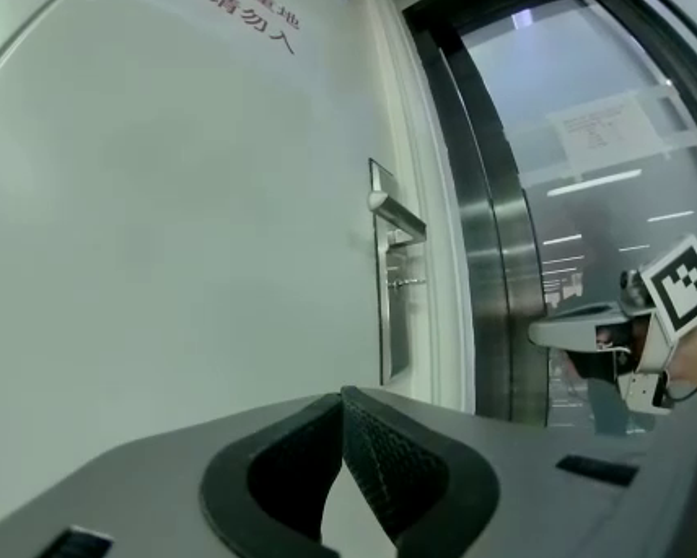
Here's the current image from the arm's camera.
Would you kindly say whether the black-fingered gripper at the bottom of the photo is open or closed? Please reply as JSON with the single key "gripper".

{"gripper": "closed"}

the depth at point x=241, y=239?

about 0.187 m

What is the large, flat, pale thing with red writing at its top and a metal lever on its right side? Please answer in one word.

Door

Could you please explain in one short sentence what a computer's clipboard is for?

It temporarily stores copied or cut data so that it can be pasted elsewhere.

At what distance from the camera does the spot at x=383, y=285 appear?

about 0.331 m

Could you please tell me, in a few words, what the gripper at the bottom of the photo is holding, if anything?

Nothing

